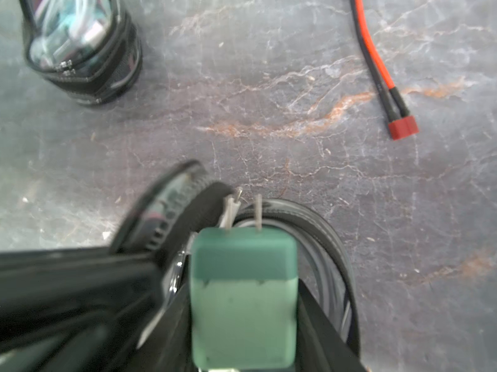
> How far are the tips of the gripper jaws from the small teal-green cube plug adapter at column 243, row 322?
I'd put it at 2.2 centimeters.
